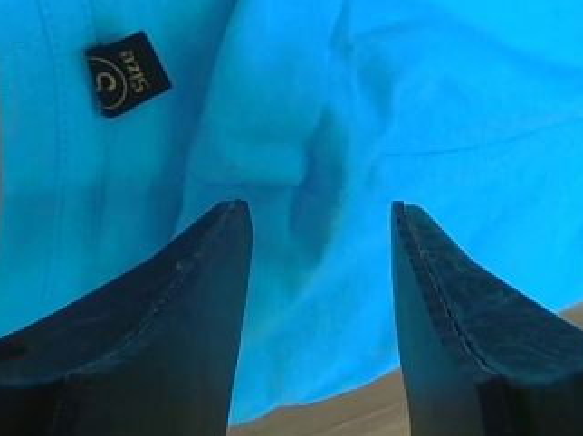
Given a 2.9 cm finger opening, is the small dark label located at 127,69 too wide? Return JSON.

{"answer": false}

Should the small dark label located at 127,69 be slid right or left to be centred horizontally, assuming the camera doesn't move? Return JSON.

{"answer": "right"}

